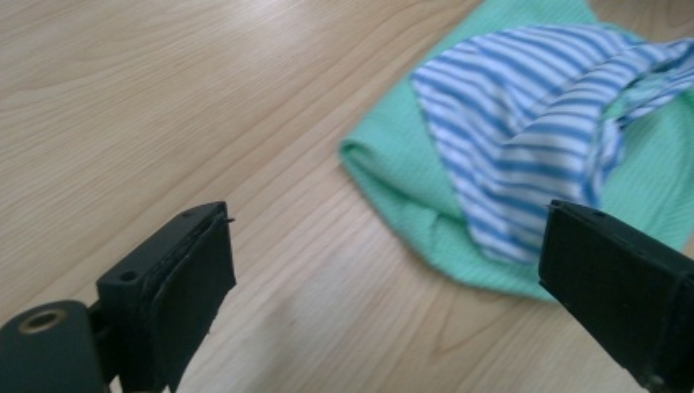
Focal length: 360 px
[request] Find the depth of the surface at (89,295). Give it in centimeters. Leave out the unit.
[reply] 14.1
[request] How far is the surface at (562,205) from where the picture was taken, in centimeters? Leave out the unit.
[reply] 8.9
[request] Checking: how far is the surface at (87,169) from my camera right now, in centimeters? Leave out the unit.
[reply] 16.5
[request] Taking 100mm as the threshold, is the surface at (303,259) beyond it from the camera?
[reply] Yes.
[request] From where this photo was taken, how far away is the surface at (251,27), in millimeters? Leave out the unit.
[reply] 209
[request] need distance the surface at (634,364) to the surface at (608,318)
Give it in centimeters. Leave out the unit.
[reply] 0.9
